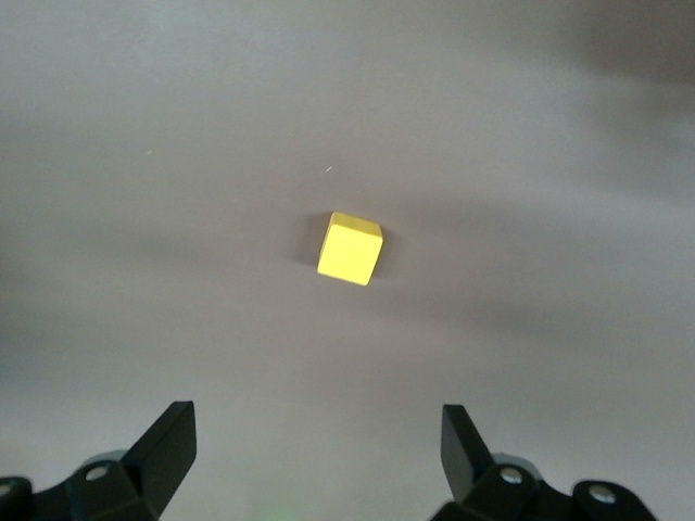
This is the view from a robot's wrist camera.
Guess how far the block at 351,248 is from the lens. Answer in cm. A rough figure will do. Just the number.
39
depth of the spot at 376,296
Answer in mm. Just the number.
455
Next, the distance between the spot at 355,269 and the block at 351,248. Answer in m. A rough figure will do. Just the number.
0.02
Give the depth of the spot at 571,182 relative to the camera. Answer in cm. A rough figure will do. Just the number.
41
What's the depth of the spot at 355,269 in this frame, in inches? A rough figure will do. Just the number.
15
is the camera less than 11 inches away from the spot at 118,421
no
